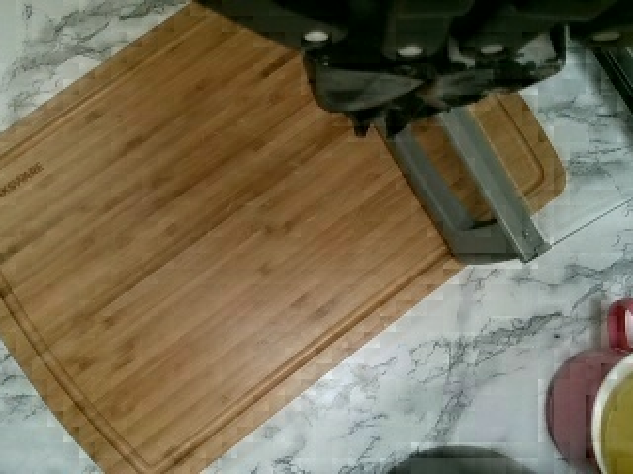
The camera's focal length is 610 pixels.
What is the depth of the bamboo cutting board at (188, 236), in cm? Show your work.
Physical size ≈ 29.2 cm
Edge pixels: (79, 81), (298, 391)
Size in pixels = √((298 − 79)² + (391 − 81)²) = 380 px
Depth = focal length × physical size / size in pixels = 610 × 29.2 / 380 = 46.9 cm
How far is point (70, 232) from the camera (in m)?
0.460
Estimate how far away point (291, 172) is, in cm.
46.5
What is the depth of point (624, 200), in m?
0.475
